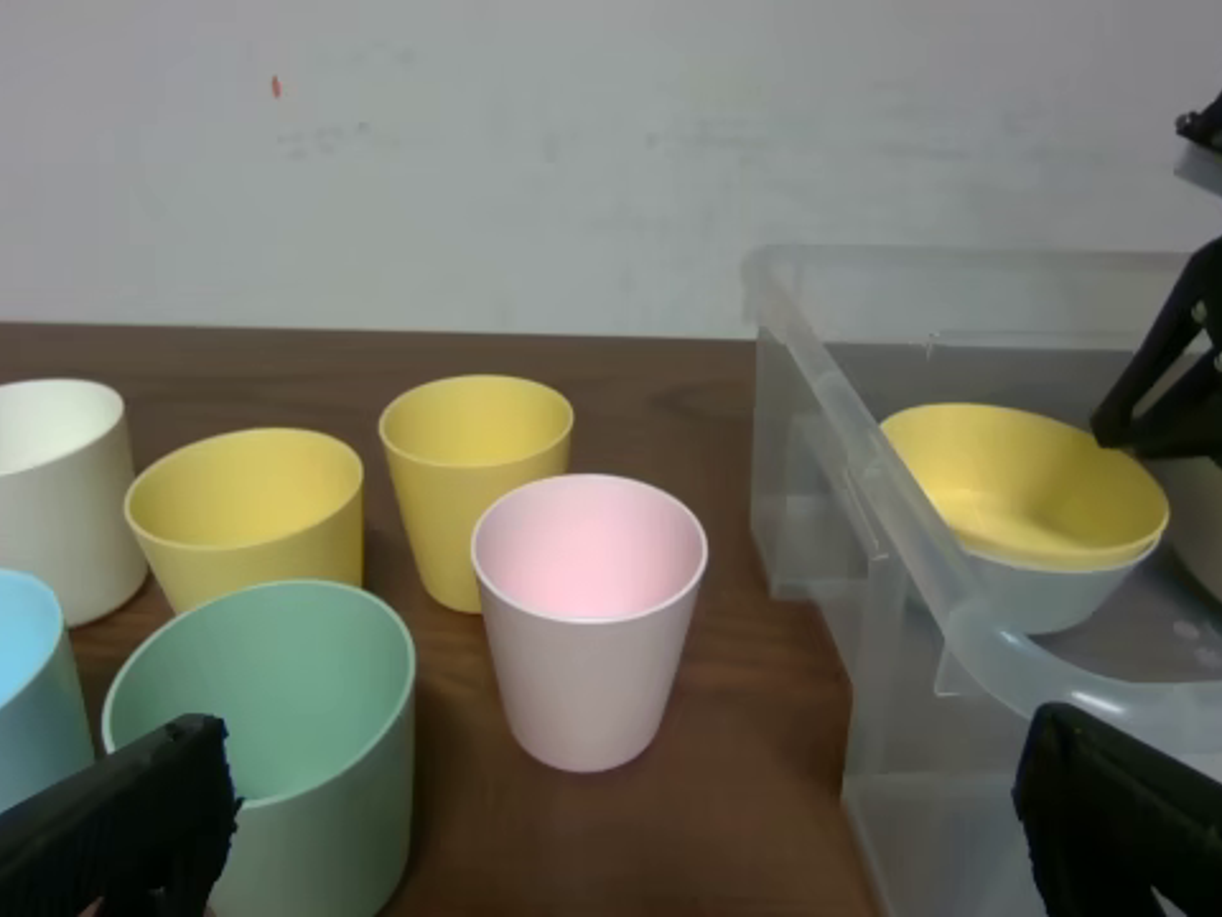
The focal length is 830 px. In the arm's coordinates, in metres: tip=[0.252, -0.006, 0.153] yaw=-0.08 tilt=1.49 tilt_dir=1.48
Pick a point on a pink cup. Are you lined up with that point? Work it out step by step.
Pink cup: pixel (589, 538)
Spot straight below the gripper: below the picture
Gap right in the picture ≈ 0.000 m
Gap up in the picture ≈ 0.182 m
Picture right, in the arm's axes = (cos(yaw), sin(yaw)) = (cos(-0.08), sin(-0.08)) = (0.997, -0.080)
Picture up, in the arm's axes = (-sin(yaw), cos(yaw)) = (0.080, 0.997)
Move = gap right · picture right + gap up · picture up = 0.000 · (0.997, -0.080) + 0.182 · (0.080, 0.997) = (0.015, 0.181) m
New position = tip + move = (0.252, -0.006) + (0.015, 0.181) = (0.267, 0.175) m
Length of the move = √(0.015² + 0.181²) = 0.182 m
Lined up (within 0.02 m)? 0.182 ≥ 0.02, so no
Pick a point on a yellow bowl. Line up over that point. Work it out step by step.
Yellow bowl: pixel (1047, 500)
Spot straight below the gripper: below the picture
Gap right in the picture ≈ 0.209 m
Gap up in the picture ≈ 0.249 m
Picture right, in the arm's axes = (cos(yaw), sin(yaw)) = (cos(-0.08), sin(-0.08)) = (0.997, -0.080)
Picture up, in the arm's axes = (-sin(yaw), cos(yaw)) = (0.080, 0.997)
Move = gap right · picture right + gap up · picture up = 0.209 · (0.997, -0.080) + 0.249 · (0.080, 0.997) = (0.228, 0.232) m
New position = tip + move = (0.252, -0.006) + (0.228, 0.232) = (0.480, 0.226) m
Length of the move = √(0.228² + 0.232²) = 0.325 m
Lined up before moving (within 0.02 m)? 0.325 ≥ 0.02, so no
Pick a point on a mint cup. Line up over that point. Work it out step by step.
Mint cup: pixel (288, 661)
Spot straight below the gripper: below the picture
Gap right in the picture ≈ -0.091 m
Gap up in the picture ≈ 0.121 m
Picture right, in the arm's axes = (cos(yaw), sin(yaw)) = (cos(-0.08), sin(-0.08)) = (0.997, -0.080)
Picture up, in the arm's axes = (-sin(yaw), cos(yaw)) = (0.080, 0.997)
Move = gap right · picture right + gap up · picture up = -0.091 · (0.997, -0.080) + 0.121 · (0.080, 0.997) = (-0.081, 0.128) m
New position = tip + move = (0.252, -0.006) + (-0.081, 0.128) = (0.171, 0.122) m
Length of the move = √((-0.081)² + 0.128²) = 0.151 m
Lined up before moving (within 0.02 m)? 0.151 ≥ 0.02, so no
